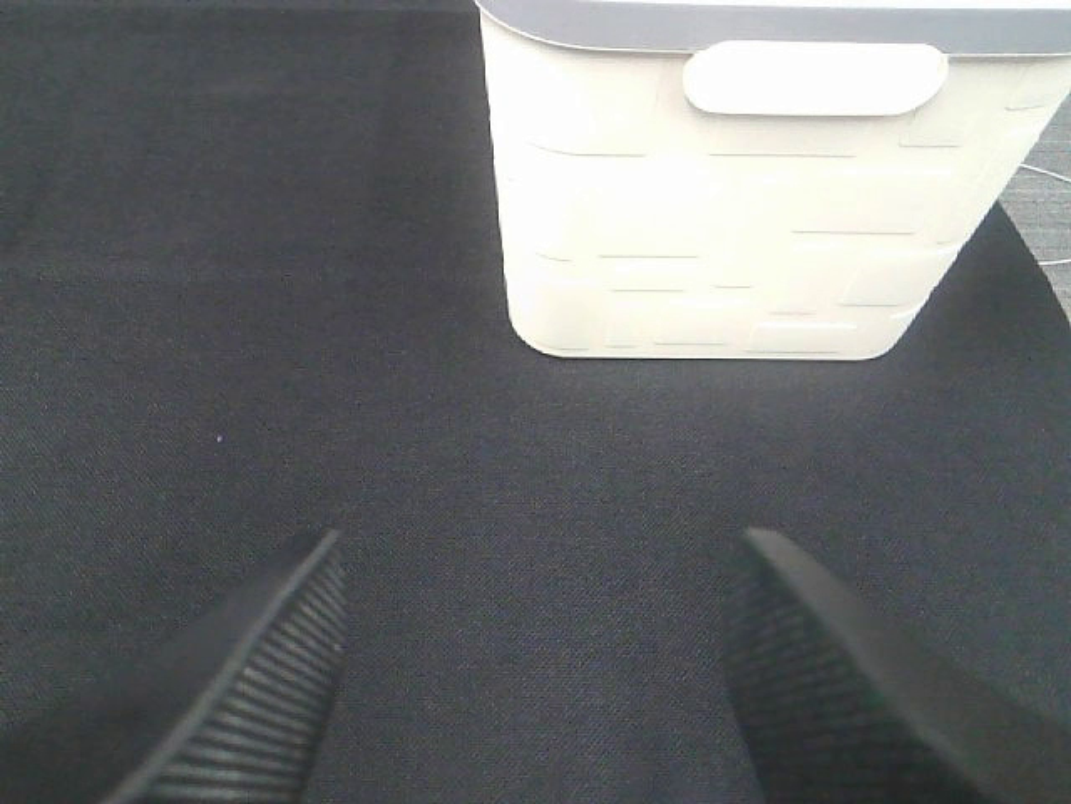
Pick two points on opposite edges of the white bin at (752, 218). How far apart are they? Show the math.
Real size ≈ 21.4 cm
Edge pixels: (496, 180), (1009, 180)
Size in pixels = 1009 - 496 = 513 px
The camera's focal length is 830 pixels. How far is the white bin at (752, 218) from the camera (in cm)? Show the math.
Depth = focal length · real size / size in pixels = 830 · 21.4 / 513 = 34.6 cm
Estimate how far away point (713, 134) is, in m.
0.327
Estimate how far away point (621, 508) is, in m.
0.394
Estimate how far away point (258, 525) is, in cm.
38.6
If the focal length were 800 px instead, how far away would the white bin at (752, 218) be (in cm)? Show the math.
Depth = focal length · real size / size in pixels = 800 · 21.4 / 513 = 33.4 cm
